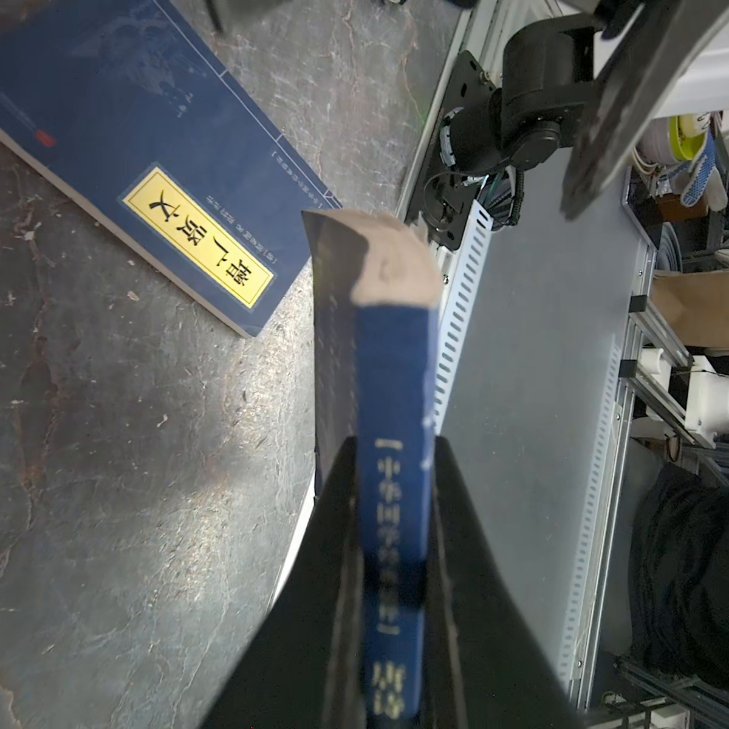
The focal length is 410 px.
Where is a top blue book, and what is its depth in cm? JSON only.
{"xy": [99, 87], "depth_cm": 23.9}
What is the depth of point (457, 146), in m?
0.41
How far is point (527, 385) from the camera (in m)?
0.55
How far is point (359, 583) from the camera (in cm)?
6.4
